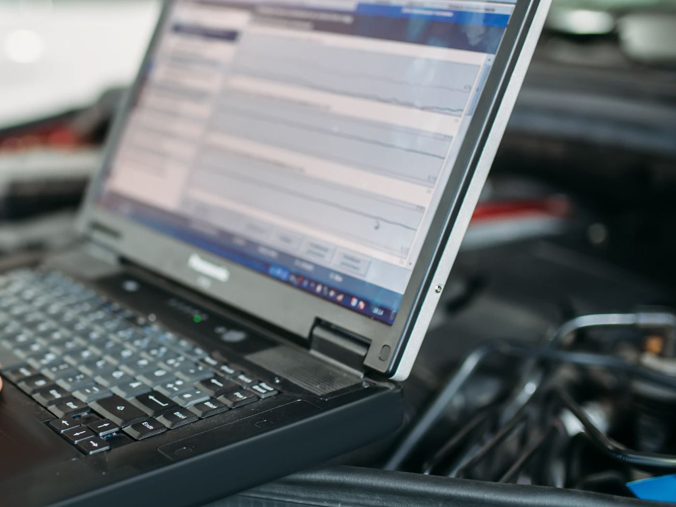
> What's your best estimate of how long the laptop speaker grille at (303, 370) is? Answer in centimeters. Digits only.
7.3
> What's the depth of the laptop speaker grille at (303, 370) in this frame? Answer in centimeters. Digits only.
72.6
> How far does the laptop keyboard at (91, 358) lie from the point of view of this shot? Answer in centimeters. Digits only.
73.9
> Looking at this photo, what's the depth of the laptop key at (119, 410)? Answer in centimeters. Digits only.
66.7
> Between the laptop keyboard at (91, 358) and the laptop speaker grille at (303, 370), how far is it? Answer in centimeters. Digits only.
14.2
